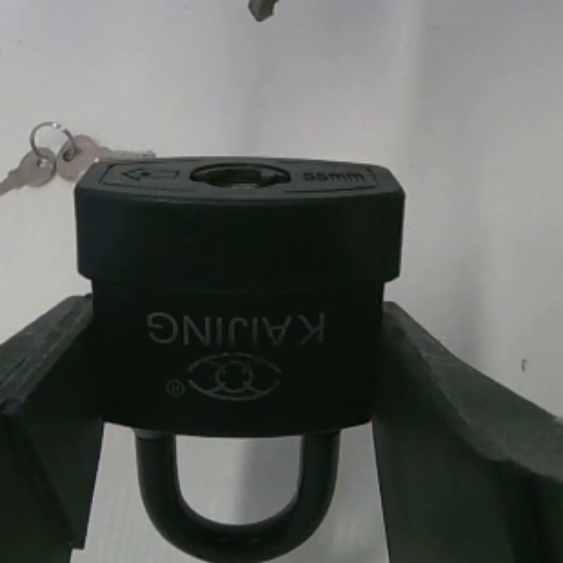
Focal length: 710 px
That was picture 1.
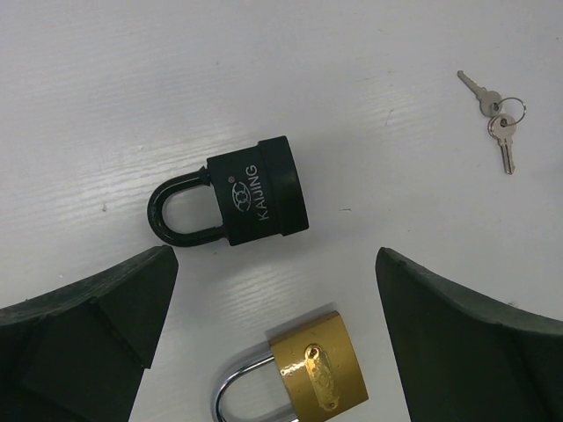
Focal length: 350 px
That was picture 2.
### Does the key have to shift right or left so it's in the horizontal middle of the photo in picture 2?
left

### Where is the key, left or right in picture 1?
left

